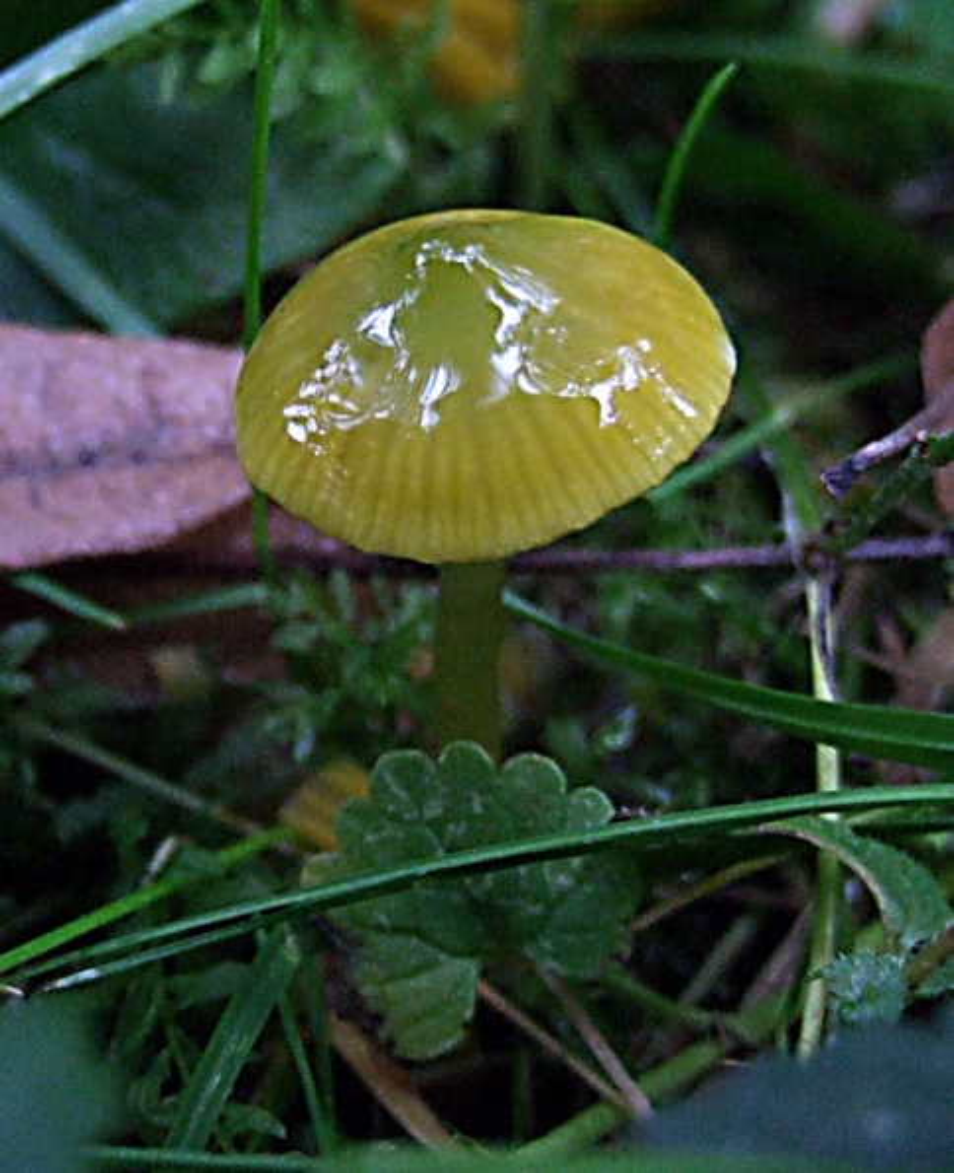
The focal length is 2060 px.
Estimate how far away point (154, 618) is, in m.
0.124
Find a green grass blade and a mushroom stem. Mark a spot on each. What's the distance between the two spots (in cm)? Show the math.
Green grass blade: pixel (233, 1043), depth ≈ 9.4 cm
Mushroom stem: pixel (468, 653), depth ≈ 10.7 cm
Difference in the image plane ≈ 2.0 cm
Depth difference = 10.7 - 9.4 = 1.3 cm
Straight-line distance = sqrt(difference in the image plane^2 + depth difference^2) = sqrt(2.0^2 + 1.3^2) = 2.4 cm
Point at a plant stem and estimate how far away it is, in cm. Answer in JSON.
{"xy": [826, 860], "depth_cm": 10.0}
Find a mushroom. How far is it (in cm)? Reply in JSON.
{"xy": [477, 403], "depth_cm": 9.1}
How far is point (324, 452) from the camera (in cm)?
9.3
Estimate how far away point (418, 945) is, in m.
0.097
